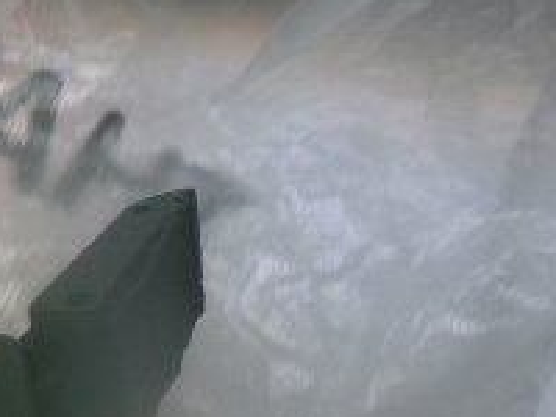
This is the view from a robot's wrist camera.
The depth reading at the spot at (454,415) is 243 millimetres.
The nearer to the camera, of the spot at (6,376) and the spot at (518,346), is the spot at (6,376).
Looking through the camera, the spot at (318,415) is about 251 millimetres away.
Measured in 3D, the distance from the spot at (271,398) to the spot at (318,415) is 21 millimetres.
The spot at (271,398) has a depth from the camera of 257 millimetres.
